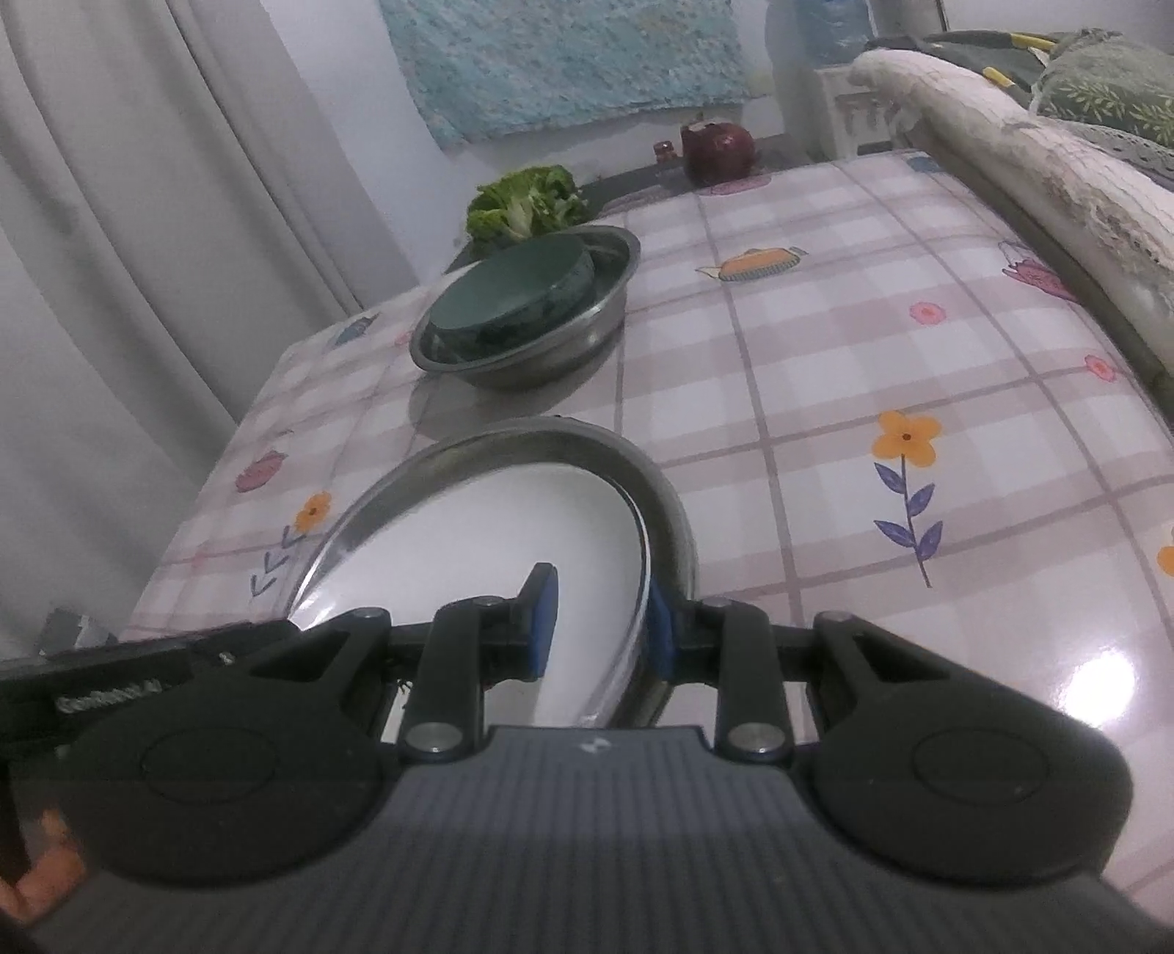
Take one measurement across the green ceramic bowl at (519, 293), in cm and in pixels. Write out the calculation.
Physical size ≈ 11.0 cm
Edges: (433, 332), (593, 262)
Size in pixels = √((593 − 433)² + (332 − 262)²) = 175 px
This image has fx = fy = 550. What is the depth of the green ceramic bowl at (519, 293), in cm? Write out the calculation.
Depth = focal length × physical size / size in pixels = 550 × 11.0 / 175 = 34.6 cm
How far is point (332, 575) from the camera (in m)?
0.205
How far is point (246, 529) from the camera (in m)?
0.375
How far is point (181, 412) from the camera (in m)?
1.159
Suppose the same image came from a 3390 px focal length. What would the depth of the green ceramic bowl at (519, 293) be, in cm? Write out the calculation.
Depth = focal length × physical size / size in pixels = 3390 × 11.0 / 175 = 213.1 cm
